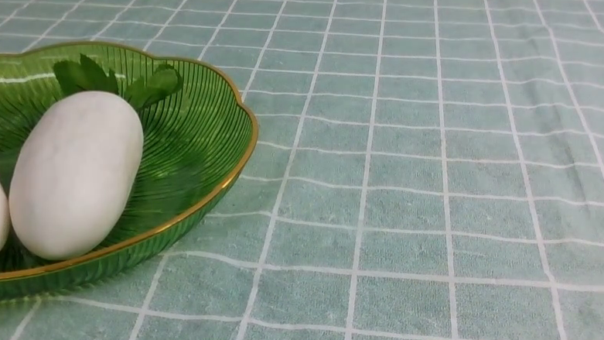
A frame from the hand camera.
### Which has more distance from the camera: the green plate near (208, 138) or the spot at pixel (277, 78)?
the spot at pixel (277, 78)

### How much is the distance from the spot at pixel (277, 78) to the green plate near (208, 138)? A rough figure will do.
~5 inches

### camera to the spot at pixel (336, 73) distance pls
A rough figure will do.
~22 inches

